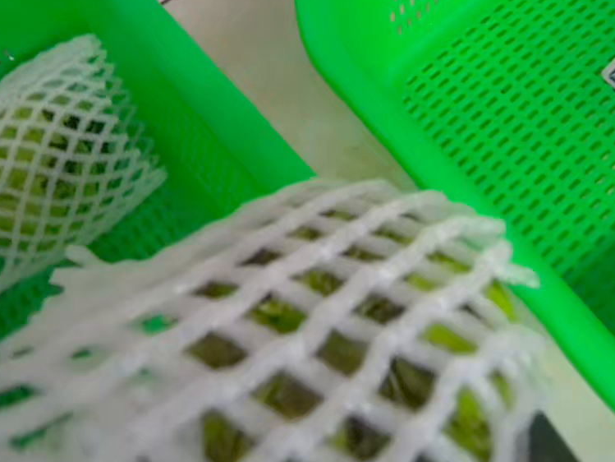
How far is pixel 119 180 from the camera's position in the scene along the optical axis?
266 millimetres

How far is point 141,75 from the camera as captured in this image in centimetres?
24.4

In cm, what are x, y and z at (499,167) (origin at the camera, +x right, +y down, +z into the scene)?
(10.4, -3.3, 29.0)

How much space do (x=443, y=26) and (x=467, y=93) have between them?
0.139 feet

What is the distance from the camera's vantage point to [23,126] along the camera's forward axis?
24.2 centimetres

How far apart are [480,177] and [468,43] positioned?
0.079m

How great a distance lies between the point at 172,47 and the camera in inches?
8.78

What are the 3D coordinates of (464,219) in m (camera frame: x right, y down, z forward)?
(0.026, -0.002, 0.091)

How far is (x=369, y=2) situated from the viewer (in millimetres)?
259

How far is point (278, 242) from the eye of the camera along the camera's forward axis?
0.090 m

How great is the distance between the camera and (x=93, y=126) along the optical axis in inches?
10.02

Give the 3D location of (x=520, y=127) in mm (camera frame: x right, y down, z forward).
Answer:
(118, -54, 293)

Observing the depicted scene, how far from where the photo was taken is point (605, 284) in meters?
0.269

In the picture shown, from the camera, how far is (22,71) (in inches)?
10.15
